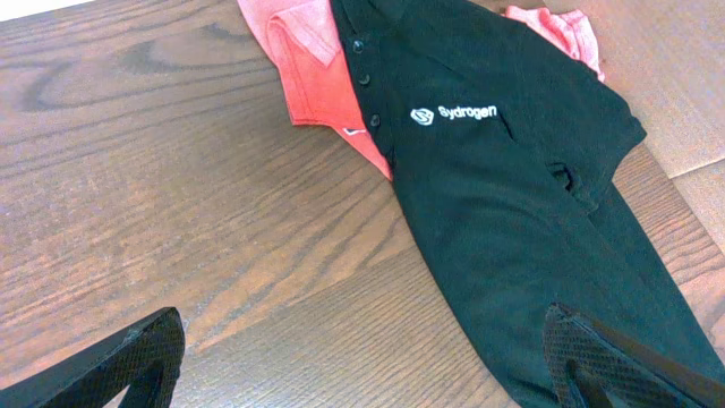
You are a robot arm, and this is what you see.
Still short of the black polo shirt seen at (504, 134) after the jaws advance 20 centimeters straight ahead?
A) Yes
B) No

A)

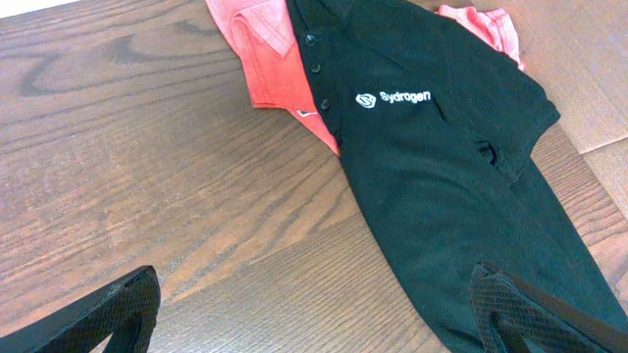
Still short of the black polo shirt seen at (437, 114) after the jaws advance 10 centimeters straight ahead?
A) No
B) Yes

B)

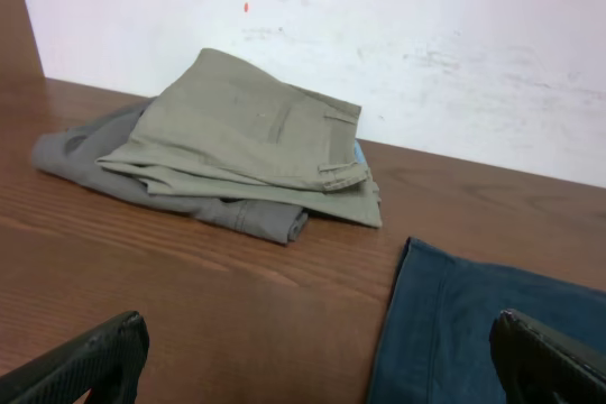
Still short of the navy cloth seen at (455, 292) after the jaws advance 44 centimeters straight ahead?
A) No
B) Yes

A)

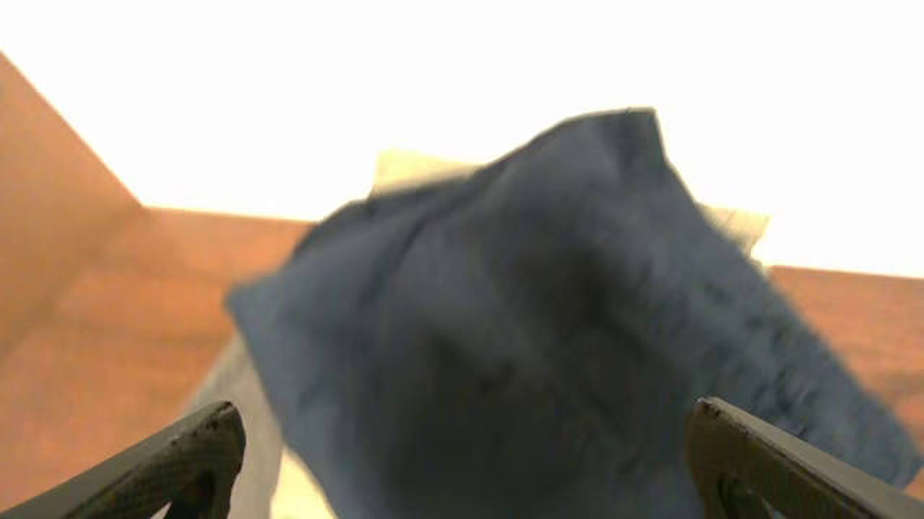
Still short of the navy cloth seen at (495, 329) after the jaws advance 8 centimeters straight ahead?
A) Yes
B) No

A)

